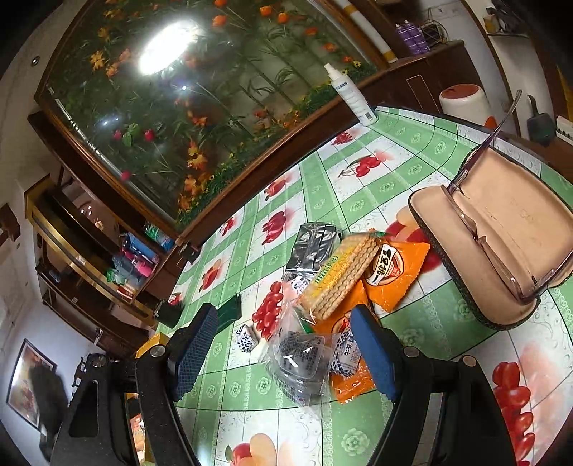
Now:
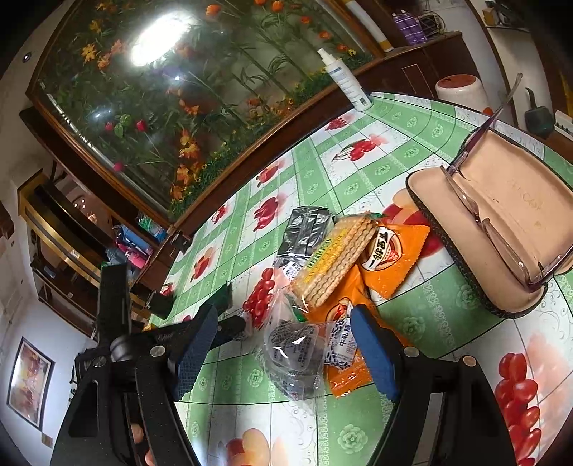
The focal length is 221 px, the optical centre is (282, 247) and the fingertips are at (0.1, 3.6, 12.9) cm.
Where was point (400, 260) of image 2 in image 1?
[402, 275]
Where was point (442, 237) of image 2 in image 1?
[440, 255]
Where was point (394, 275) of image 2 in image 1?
[396, 289]
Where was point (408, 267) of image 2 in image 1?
[409, 282]
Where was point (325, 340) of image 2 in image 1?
[331, 350]
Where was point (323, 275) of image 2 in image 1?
[330, 290]
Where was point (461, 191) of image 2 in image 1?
[459, 210]
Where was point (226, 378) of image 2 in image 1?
[235, 386]
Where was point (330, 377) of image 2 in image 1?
[335, 384]
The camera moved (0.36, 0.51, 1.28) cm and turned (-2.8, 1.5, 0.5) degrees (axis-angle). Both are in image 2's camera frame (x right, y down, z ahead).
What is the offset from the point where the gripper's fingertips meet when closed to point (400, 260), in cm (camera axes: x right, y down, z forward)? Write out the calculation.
Same point in image 1: (402, 275)
Lens distortion: too large to triangulate
Depth ≈ 15.5 cm
Right of the camera ≈ 9.3 cm
Down from the camera ≈ 1.0 cm
From the fingertips = (right, down, depth) − fingertips = (9.3, 1.0, 15.5) − (0.1, 3.6, 12.9) = (9.2, -2.6, 2.6) cm
If I closed now, would that point be between the fingertips? no
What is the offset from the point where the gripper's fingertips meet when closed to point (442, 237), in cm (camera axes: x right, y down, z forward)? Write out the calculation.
Same point in image 1: (440, 255)
Lens distortion: too large to triangulate
Depth ≈ 12.4 cm
Right of the camera ≈ 11.1 cm
Down from the camera ≈ -0.7 cm
From the fingertips = (right, down, depth) − fingertips = (11.1, -0.7, 12.4) − (0.1, 3.6, 12.9) = (11.0, -4.3, -0.5) cm
If I closed now, would that point be between the fingertips? no
